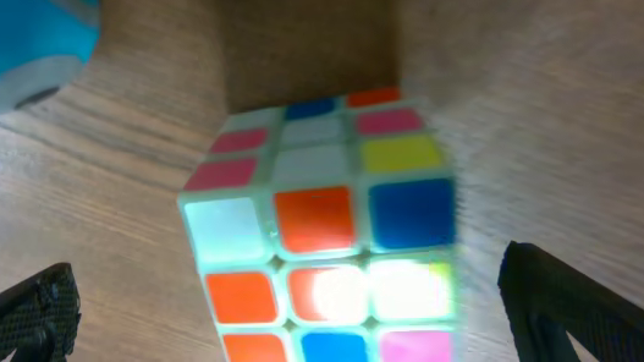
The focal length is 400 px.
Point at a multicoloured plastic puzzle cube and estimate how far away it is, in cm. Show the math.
Pixel: (317, 198)
Endpoints: (187, 228), (455, 224)
Span in pixels = √((455 - 187)² + (228 - 224)²) = 268 px
Actual span ≈ 5.4 cm
Distance from the camera = focal length × actual span / span in pixels = 400 × 5.4 / 268 = 8.1 cm
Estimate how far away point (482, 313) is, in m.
0.151
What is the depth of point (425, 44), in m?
0.118
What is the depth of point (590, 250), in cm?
13.5
